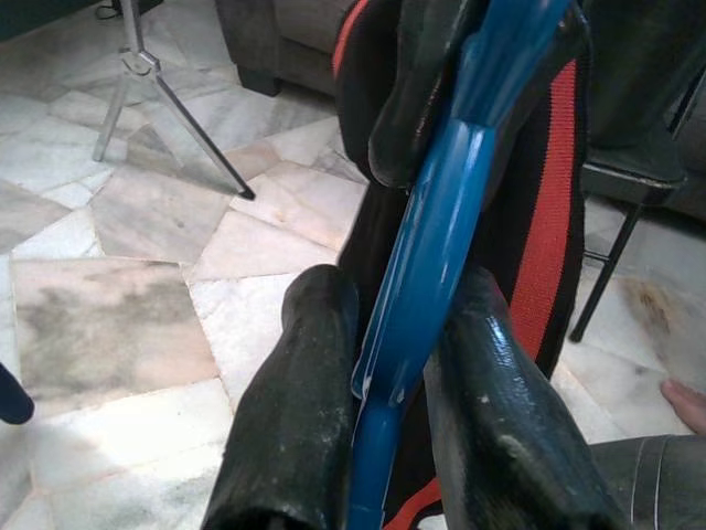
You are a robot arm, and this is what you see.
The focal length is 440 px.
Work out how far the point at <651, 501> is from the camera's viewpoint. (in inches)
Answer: Approx. 9.2 inches
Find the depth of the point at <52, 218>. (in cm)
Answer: Approx. 100.7 centimetres
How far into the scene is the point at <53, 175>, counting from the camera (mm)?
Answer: Approx. 1092 millimetres
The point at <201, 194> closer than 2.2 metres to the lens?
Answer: Yes
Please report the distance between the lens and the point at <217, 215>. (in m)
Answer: Approx. 1.075 metres
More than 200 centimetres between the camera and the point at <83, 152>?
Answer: No
